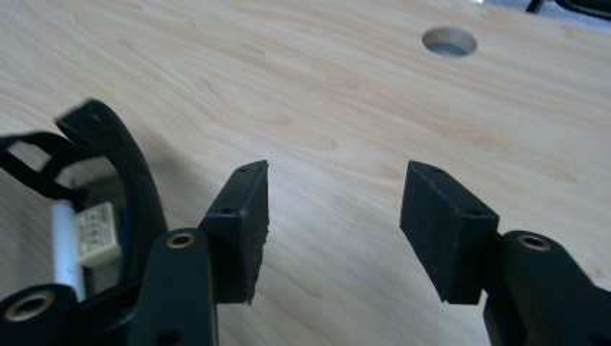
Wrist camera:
Comparing how far the pouch located at <87, 188> and the surface at <584, 62> are from the camera, the farther is the surface at <584, 62>.
The estimated distance from the surface at <584, 62> to the pouch located at <87, 188> is 40.7 centimeters.
From where the picture was taken, the surface at <215, 105> is about 25.7 centimeters away.
Depth-wise, of the table located at <346, 92> and the surface at <42, 61>, the nearer is the table located at <346, 92>.
